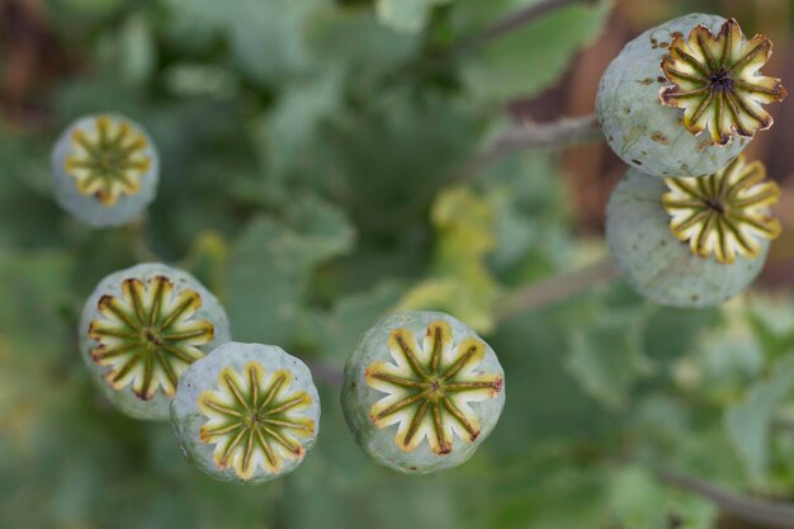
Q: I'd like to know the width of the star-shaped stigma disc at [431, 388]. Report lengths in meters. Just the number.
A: 0.028
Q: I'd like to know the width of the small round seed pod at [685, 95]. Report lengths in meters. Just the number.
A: 0.034
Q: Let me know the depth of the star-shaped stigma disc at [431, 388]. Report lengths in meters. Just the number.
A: 0.352
